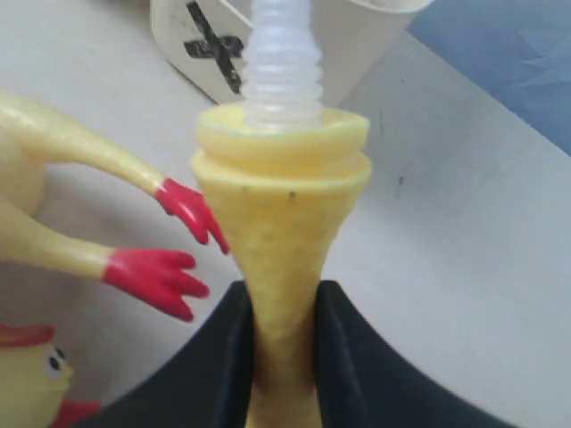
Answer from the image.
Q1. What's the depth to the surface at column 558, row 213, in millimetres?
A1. 431mm.

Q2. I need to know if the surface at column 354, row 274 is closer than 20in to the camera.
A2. Yes.

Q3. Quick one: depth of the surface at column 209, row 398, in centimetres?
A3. 6cm.

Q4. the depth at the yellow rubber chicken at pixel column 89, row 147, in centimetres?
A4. 20cm.

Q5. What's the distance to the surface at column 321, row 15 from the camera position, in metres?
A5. 0.23m.

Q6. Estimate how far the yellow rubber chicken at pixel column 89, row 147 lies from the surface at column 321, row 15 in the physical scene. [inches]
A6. 5in.

